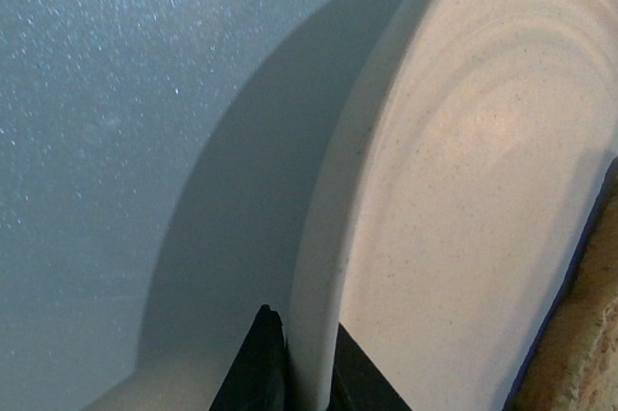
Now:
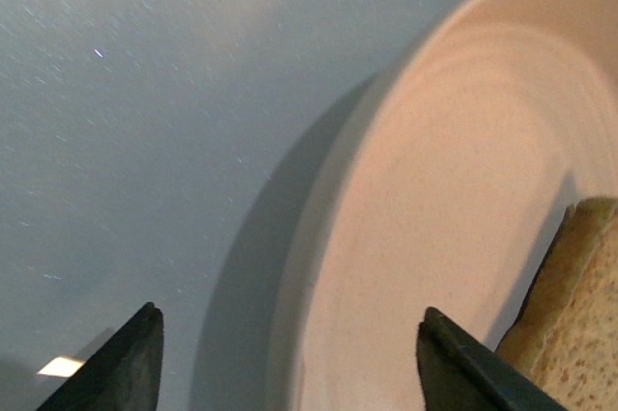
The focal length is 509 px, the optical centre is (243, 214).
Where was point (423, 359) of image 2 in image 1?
on the gripper
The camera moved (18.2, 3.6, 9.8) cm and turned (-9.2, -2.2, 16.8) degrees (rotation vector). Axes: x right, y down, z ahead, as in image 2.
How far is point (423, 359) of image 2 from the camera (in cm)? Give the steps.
In image 1: it moves with the camera, so can't triangulate
Estimated depth ≈ 10.0 cm
